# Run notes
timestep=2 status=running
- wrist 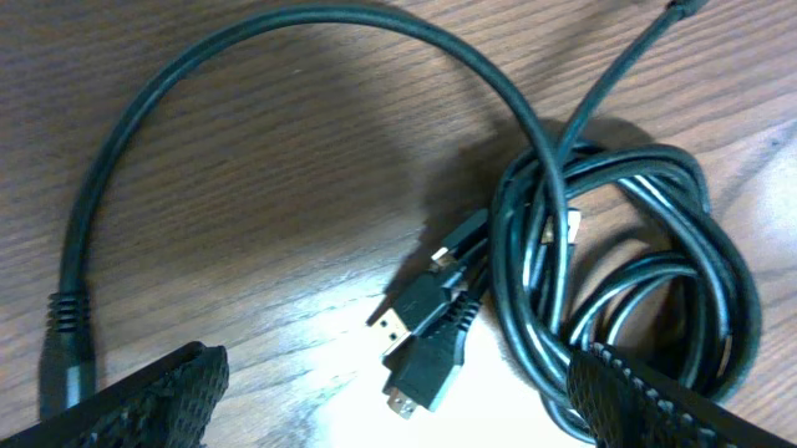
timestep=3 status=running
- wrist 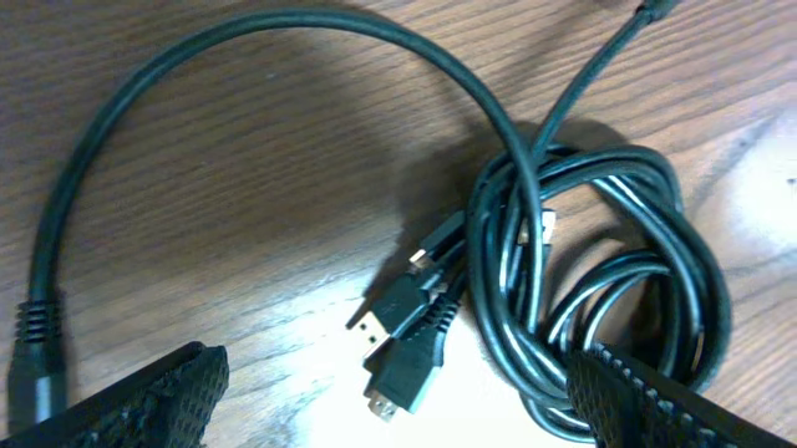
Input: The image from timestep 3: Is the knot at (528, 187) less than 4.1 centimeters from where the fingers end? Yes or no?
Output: no
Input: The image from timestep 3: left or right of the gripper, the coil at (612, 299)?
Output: right
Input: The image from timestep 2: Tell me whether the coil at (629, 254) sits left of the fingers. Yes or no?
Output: no
